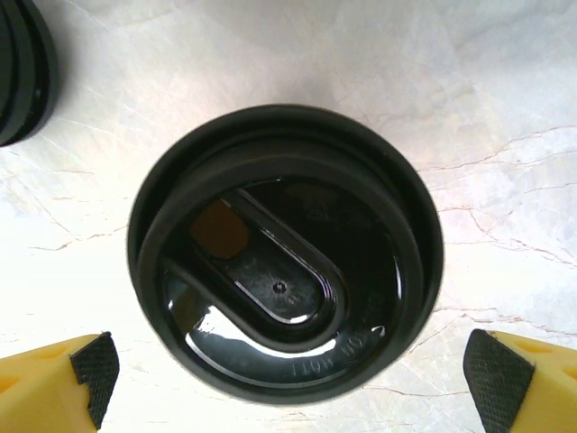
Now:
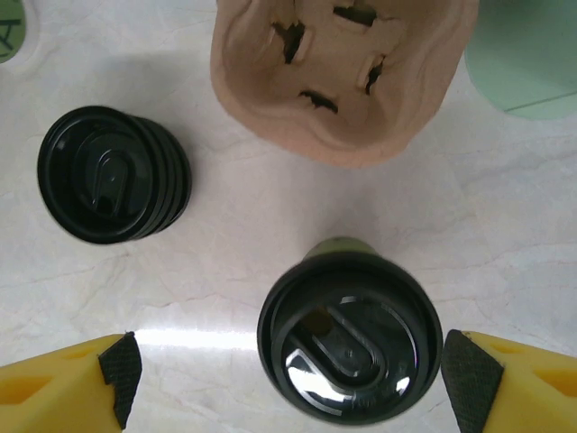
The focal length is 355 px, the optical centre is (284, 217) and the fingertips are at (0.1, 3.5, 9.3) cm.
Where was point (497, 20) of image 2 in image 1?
out of view
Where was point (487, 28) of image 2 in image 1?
out of view
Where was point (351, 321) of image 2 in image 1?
[282, 228]
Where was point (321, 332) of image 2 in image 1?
[229, 255]
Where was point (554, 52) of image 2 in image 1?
out of view
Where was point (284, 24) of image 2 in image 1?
out of view
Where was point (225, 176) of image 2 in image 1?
[115, 52]
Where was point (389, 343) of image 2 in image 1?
[351, 262]
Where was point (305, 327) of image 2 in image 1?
[198, 246]
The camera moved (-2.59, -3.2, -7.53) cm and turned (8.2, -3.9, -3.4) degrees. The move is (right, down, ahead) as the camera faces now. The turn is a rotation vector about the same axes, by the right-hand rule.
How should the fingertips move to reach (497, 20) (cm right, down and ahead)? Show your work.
Same point in image 1: out of view, so can't triangulate
Estimated depth ≈ 19.7 cm
Right of the camera ≈ 12.0 cm
Down from the camera ≈ -11.1 cm
Offset = (right, down, depth) − fingertips = (12.0, -11.1, 19.7) − (0.1, 3.5, 9.3) = (11.9, -14.6, 10.4) cm
Between the fingers? no
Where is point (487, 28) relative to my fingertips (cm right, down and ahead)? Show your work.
Same point in image 1: out of view, so can't triangulate
Estimated depth ≈ 20.9 cm
Right of the camera ≈ 12.1 cm
Down from the camera ≈ -11.3 cm
Offset = (right, down, depth) − fingertips = (12.1, -11.3, 20.9) − (0.1, 3.5, 9.3) = (12.0, -14.8, 11.6) cm
Between the fingers? no
